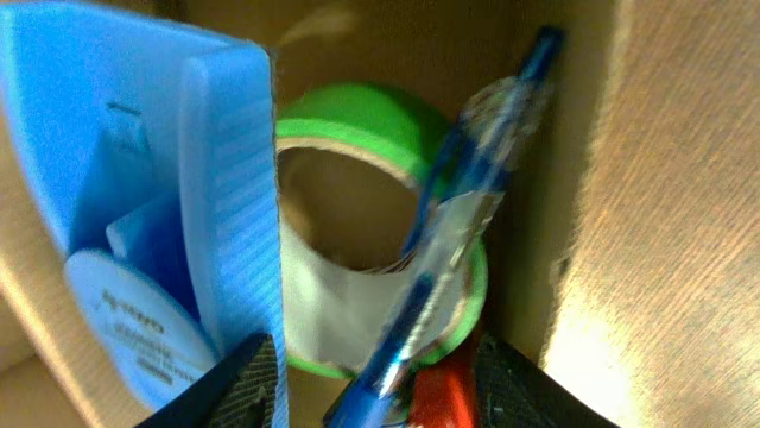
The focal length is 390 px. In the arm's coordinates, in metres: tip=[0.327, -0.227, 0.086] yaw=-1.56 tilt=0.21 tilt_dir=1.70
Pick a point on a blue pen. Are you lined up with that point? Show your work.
Blue pen: at (381, 376)
Where the gripper would land: (377, 351)
Gap right in the image ≈ 0.002 m
Gap up in the image ≈ -0.001 m
Image right, in the arm's axes = (cos(yaw), sin(yaw)) = (cos(-1.56), sin(-1.56)) = (0.011, -1.000)
Image up, in the arm's axes = (-sin(yaw), cos(yaw)) = (1.000, 0.011)
Move = gap right × image right + gap up × image up = 0.002 × (0.011, -1.000) + (-0.001) × (1.000, 0.011) = (-0.001, -0.002) m
Goal = tip + move = (0.327, -0.227) + (-0.001, -0.002) = (0.326, -0.229) m
Length of the move = √((-0.001)² + (-0.002)²) = 0.002 m
Lined up (within 0.02 m)? 0.002 < 0.02, so yes
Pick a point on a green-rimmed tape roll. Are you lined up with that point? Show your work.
Green-rimmed tape roll: at (362, 120)
Where the gripper would land: (377, 351)
Gap right in the image ≈ -0.010 m
Gap up in the image ≈ 0.049 m
Image right, in the arm's axes = (cos(yaw), sin(yaw)) = (cos(-1.56), sin(-1.56)) = (0.011, -1.000)
Image up, in the arm's axes = (-sin(yaw), cos(yaw)) = (1.000, 0.011)
Move = gap right × image right + gap up × image up = -0.010 × (0.011, -1.000) + 0.049 × (1.000, 0.011) = (0.049, 0.011) m
Goal = tip + move = (0.327, -0.227) + (0.049, 0.011) = (0.376, -0.216) m
Length of the move = √(0.049² + 0.011²) = 0.050 m
Lined up (within 0.02 m)? 0.050 ≥ 0.02, so no
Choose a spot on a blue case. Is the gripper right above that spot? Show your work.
Blue case: at (138, 93)
Where the gripper would land: (377, 351)
Gap right in the image ≈ -0.051 m
Gap up in the image ≈ 0.060 m
Image right, in the arm's axes = (cos(yaw), sin(yaw)) = (cos(-1.56), sin(-1.56)) = (0.011, -1.000)
Image up, in the arm's axes = (-sin(yaw), cos(yaw)) = (1.000, 0.011)
Move = gap right × image right + gap up × image up = -0.051 × (0.011, -1.000) + 0.060 × (1.000, 0.011) = (0.059, 0.052) m
Goal = tip + move = (0.327, -0.227) + (0.059, 0.052) = (0.386, -0.175) m
Length of the move = √(0.059² + 0.052²) = 0.079 m
Lined up (within 0.02 m)? 0.079 ≥ 0.02, so no
